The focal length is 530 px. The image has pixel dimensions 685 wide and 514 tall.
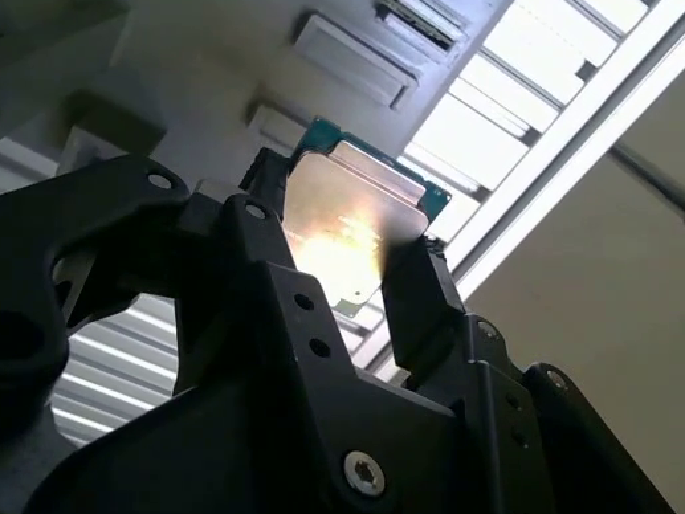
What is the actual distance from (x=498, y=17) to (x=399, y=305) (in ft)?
0.529

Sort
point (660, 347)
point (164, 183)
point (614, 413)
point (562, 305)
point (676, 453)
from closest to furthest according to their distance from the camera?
1. point (164, 183)
2. point (562, 305)
3. point (660, 347)
4. point (614, 413)
5. point (676, 453)

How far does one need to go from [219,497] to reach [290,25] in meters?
0.218

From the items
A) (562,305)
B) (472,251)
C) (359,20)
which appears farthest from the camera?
(562,305)

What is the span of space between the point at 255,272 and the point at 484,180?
0.224m

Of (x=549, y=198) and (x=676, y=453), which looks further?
(x=676, y=453)

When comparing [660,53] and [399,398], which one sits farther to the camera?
[660,53]

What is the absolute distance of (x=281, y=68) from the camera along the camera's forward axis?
24.3 centimetres

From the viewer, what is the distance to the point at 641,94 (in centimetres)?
26.3

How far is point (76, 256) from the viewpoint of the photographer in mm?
84

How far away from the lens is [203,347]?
92 mm

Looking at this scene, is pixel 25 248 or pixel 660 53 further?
pixel 660 53

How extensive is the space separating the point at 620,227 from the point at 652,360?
50.5 cm

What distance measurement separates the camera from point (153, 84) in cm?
24.5

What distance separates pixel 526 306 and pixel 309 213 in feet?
4.529

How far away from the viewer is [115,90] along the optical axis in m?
0.246

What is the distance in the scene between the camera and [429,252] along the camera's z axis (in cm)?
14.3

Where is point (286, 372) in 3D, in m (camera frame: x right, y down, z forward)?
(-0.008, 0.016, 0.073)

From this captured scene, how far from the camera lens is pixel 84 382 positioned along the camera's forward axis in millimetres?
365

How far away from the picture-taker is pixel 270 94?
0.250 metres

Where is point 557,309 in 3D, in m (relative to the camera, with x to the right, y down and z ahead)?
(0.574, 0.140, 1.418)

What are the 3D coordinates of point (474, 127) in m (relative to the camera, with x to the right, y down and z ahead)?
(0.069, -0.067, 0.271)

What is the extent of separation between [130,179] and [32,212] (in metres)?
0.024
